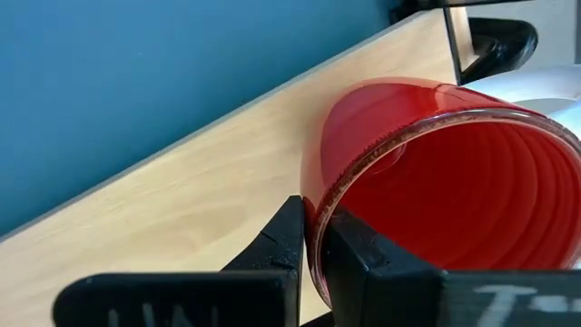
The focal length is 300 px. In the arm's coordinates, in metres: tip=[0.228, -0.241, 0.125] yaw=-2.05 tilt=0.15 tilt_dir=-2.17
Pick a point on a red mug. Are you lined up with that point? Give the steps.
Red mug: at (427, 182)
Spot straight below the gripper: (287, 142)
Gap right in the image ≈ 0.065 m
Gap up in the image ≈ -0.008 m
Image right, in the arm's axes = (cos(yaw), sin(yaw)) = (cos(-2.05), sin(-2.05)) = (-0.461, -0.887)
Image up, in the arm's axes = (-sin(yaw), cos(yaw)) = (0.887, -0.461)
Move = gap right · image right + gap up · image up = 0.065 · (-0.461, -0.887) + (-0.008) · (0.887, -0.461) = (-0.037, -0.054) m
Target = tip + move = (0.228, -0.241) + (-0.037, -0.054) = (0.191, -0.295) m
Distance to move = √((-0.037)² + (-0.054)²) = 0.065 m
Lined up (within 0.02 m)? 0.065 ≥ 0.02, so no
